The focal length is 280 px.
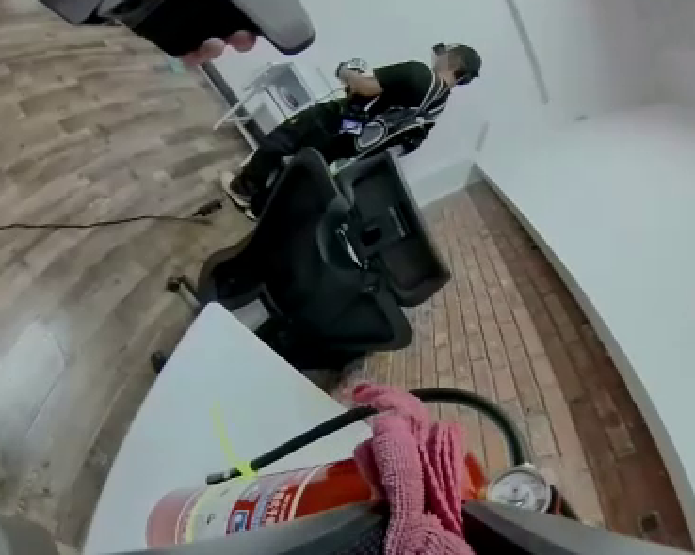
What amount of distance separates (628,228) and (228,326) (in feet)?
3.625

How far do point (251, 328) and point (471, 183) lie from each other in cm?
198.9

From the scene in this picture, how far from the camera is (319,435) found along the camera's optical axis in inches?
10.68

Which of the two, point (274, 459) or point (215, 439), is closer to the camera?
point (274, 459)

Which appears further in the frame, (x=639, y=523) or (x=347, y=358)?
(x=347, y=358)

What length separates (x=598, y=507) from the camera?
0.285 meters

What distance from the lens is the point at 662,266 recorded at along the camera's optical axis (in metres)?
0.461

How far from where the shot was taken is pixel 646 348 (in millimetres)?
356

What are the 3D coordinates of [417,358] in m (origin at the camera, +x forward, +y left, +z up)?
(0.961, -0.240, -0.283)

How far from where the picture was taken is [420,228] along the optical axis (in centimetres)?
52.1

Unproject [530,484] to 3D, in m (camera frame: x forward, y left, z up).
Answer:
(0.104, -0.095, -0.109)

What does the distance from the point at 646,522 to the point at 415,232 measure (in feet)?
2.402

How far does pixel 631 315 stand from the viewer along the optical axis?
43.3cm

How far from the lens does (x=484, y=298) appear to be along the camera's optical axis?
1002mm

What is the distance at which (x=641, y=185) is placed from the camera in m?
0.746

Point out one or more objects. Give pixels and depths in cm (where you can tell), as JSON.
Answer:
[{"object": "extinguisher", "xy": [274, 505]}, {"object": "cloth", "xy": [411, 554], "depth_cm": 6.0}]

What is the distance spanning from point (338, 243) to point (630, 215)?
92.5cm

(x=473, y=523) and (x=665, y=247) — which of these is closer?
(x=473, y=523)
